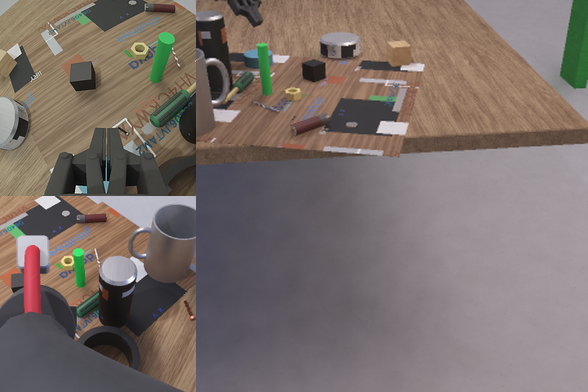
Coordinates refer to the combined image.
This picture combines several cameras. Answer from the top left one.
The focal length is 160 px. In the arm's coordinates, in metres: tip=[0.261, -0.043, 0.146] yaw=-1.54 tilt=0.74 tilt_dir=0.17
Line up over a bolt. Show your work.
Bolt: at (123, 131)
Where the gripper would land if lowered straight down: (115, 147)
Offset right in the image ≈ 0.012 m
Offset up in the image ≈ 0.021 m
Image right, in the arm's axes = (cos(yaw), sin(yaw)) = (cos(-1.54), sin(-1.54)) = (0.031, -1.000)
Image up, in the arm's axes = (-sin(yaw), cos(yaw)) = (1.000, 0.031)
Move = offset right × image right + offset up × image up = 0.012 × (0.031, -1.000) + 0.021 × (1.000, 0.031) = (0.021, -0.011) m
New position = tip + move = (0.261, -0.043) + (0.021, -0.011) = (0.282, -0.054) m
Distance to move = √(0.021² + (-0.011)²) = 0.024 m
Lined up before moving (within 0.02 m)? 0.024 ≥ 0.02, so no
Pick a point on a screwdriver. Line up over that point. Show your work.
Screwdriver: at (175, 103)
Where the gripper would land if lowered straight down: (115, 147)
Offset right in the image ≈ 0.082 m
Offset up in the image ≈ 0.051 m
Image right, in the arm's axes = (cos(yaw), sin(yaw)) = (cos(-1.54), sin(-1.54)) = (0.031, -1.000)
Image up, in the arm's axes = (-sin(yaw), cos(yaw)) = (1.000, 0.031)
Move = offset right × image right + offset up × image up = 0.082 × (0.031, -1.000) + 0.051 × (1.000, 0.031) = (0.054, -0.080) m
New position = tip + move = (0.261, -0.043) + (0.054, -0.080) = (0.315, -0.123) m
Distance to move = √(0.054² + (-0.080)²) = 0.097 m
Lined up before moving (within 0.02 m)? 0.097 ≥ 0.02, so no
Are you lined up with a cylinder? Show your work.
Cylinder: at (161, 56)
Where the gripper would land if lowered straight down: (115, 147)
Offset right in the image ≈ 0.060 m
Offset up in the image ≈ 0.092 m
Image right, in the arm's axes = (cos(yaw), sin(yaw)) = (cos(-1.54), sin(-1.54)) = (0.031, -1.000)
Image up, in the arm's axes = (-sin(yaw), cos(yaw)) = (1.000, 0.031)
Move = offset right × image right + offset up × image up = 0.060 × (0.031, -1.000) + 0.092 × (1.000, 0.031) = (0.094, -0.057) m
New position = tip + move = (0.261, -0.043) + (0.094, -0.057) = (0.355, -0.100) m
Distance to move = √(0.094² + (-0.057)²) = 0.110 m
Lined up (within 0.02 m)? 0.110 ≥ 0.02, so no
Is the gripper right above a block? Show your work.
Block: at (82, 76)
Where the gripper would land if lowered straight down: (115, 147)
Offset right in the image ≈ -0.040 m
Offset up in the image ≈ 0.091 m
Image right, in the arm's axes = (cos(yaw), sin(yaw)) = (cos(-1.54), sin(-1.54)) = (0.031, -1.000)
Image up, in the arm's axes = (-sin(yaw), cos(yaw)) = (1.000, 0.031)
Move = offset right × image right + offset up × image up = -0.040 × (0.031, -1.000) + 0.091 × (1.000, 0.031) = (0.090, 0.043) m
New position = tip + move = (0.261, -0.043) + (0.090, 0.043) = (0.351, 0.000) m
Distance to move = √(0.090² + 0.043²) = 0.100 m
Lined up (within 0.02 m)? 0.100 ≥ 0.02, so no
